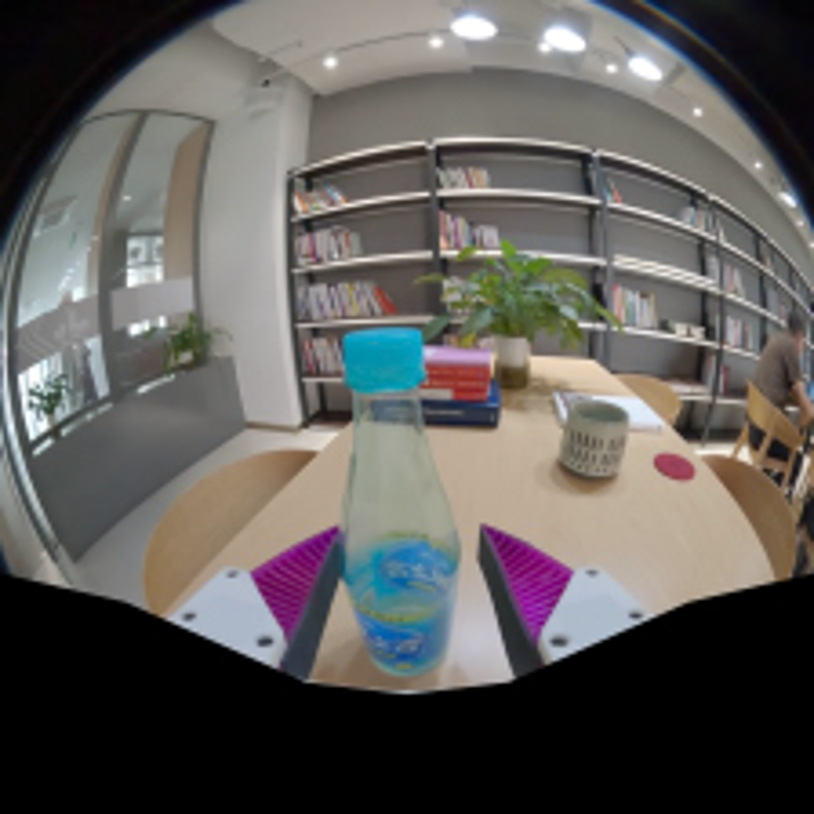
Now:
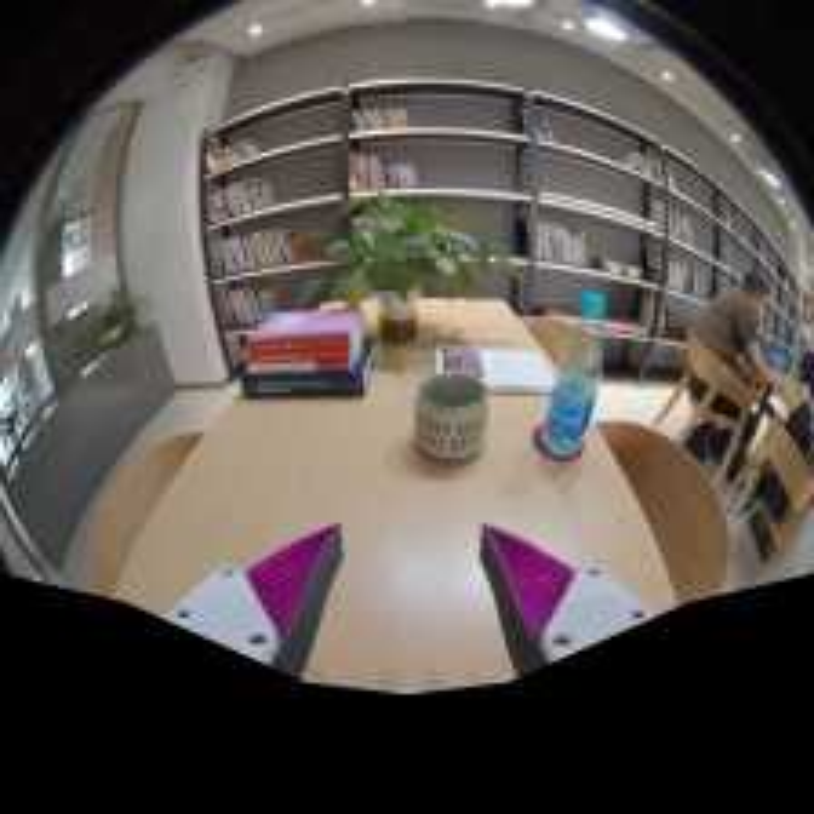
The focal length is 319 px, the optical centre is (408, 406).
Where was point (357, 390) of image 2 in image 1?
[491, 422]
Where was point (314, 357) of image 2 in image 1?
[451, 386]
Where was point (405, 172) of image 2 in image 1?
[490, 234]
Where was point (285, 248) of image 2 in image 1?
[372, 301]
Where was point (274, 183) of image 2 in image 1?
[362, 234]
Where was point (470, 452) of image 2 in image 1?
[613, 471]
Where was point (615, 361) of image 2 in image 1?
[682, 426]
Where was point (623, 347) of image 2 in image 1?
[688, 410]
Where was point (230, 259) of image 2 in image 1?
[316, 306]
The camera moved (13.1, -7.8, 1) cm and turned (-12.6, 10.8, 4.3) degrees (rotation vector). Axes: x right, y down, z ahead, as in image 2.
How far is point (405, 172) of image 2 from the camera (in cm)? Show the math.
Match in image 1: (490, 234)
Lens distortion: too large to triangulate
Depth by eye ≈ 154.5 cm
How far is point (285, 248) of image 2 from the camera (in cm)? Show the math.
Match in image 1: (372, 301)
Lens distortion: too large to triangulate
Depth by eye ≈ 179.5 cm
